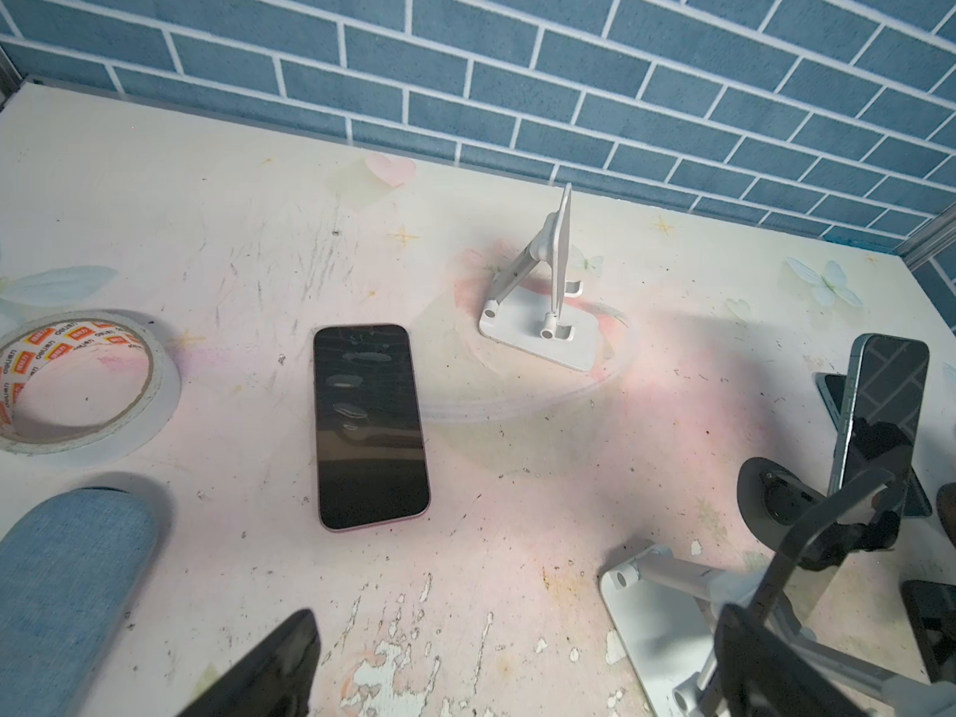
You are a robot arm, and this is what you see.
For alignment with the pink-edged phone, the direction of travel is left.
Moving straight along its axis, the tool tip reaches the level of the pink-edged phone after 18.9cm.
